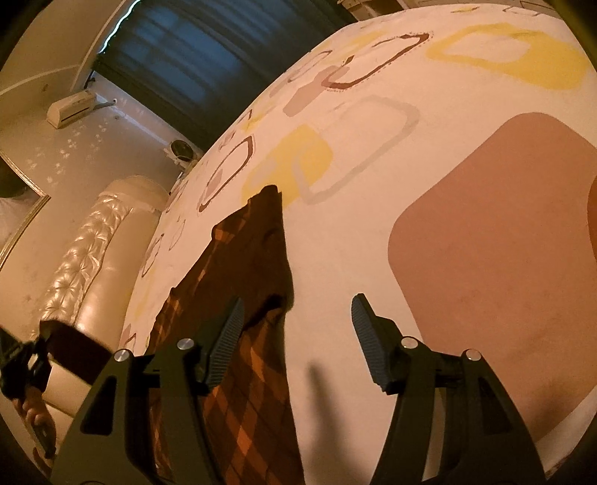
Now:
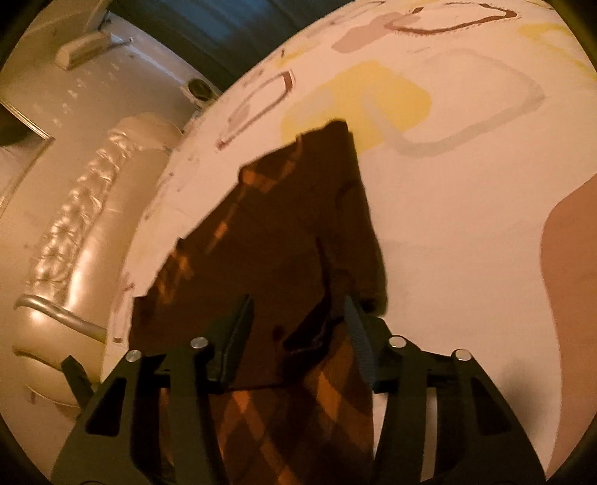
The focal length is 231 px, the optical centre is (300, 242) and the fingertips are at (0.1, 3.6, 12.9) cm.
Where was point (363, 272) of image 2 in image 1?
[279, 290]
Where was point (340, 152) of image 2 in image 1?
[268, 209]
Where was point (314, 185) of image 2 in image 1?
[254, 236]
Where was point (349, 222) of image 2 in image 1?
[271, 256]
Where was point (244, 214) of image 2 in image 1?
[215, 261]
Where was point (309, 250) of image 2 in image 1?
[250, 279]
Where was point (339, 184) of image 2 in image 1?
[265, 231]
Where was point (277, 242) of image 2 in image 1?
[233, 278]
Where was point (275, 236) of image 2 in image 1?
[232, 274]
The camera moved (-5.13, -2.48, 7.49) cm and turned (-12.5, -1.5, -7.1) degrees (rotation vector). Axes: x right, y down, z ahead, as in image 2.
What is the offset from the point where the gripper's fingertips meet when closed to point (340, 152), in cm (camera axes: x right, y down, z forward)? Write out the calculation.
Match in image 1: (268, 209)
Lens distortion: small
Corrected for the turn = (268, 209) rotated by (12.5, 1.5, 7.1) degrees = (280, 152)
Disparity in x = 280 - 340 = -60 px
Pixels from centre = 280 - 300 = -20 px
Depth = (focal length × move right - pixels from centre × move ahead) / disparity = (231 × (-5.13) - (-20) × 7.49) / (-60) = (-1185.03 - (-149.8)) / (-60) = -1035.23 / (-60) = 17.3 cm
Right of the camera ≈ 3.2 cm
Down from the camera ≈ -7.2 cm
Offset = (right, down, depth) - fingertips = (3.2, -7.2, 17.3) - (0.1, 3.6, 12.9) = (3.1, -10.8, 4.4) cm
Between the fingers? no
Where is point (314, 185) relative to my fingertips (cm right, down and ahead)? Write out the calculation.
Match in image 1: (254, 236)
Lens distortion: small
Corrected for the turn = (254, 236) rotated by (12.5, 1.5, 7.1) degrees = (263, 179)
Disparity in x = 263 - 314 = -51 px
Pixels from centre = 263 - 300 = -37 px
Depth = (focal length × move right - pixels from centre × move ahead) / disparity = (231 × (-5.13) - (-37) × 7.49) / (-51) = (-1185.03 - (-277.13)) / (-51) = -907.9 / (-51) = 17.8 cm
Right of the camera = (x - centre x) × depth / focal length = (314 - 300) × 17.8 / 231 = 1.1 cm
Down from the camera = (y - centre y) × depth / focal length = (185 - 242) × 17.8 / 231 = -4.4 cm
Offset = (right, down, depth) - fingertips = (1.1, -4.4, 17.8) - (0.1, 3.6, 12.9) = (1.0, -8.0, 4.9) cm
Between the fingers? no
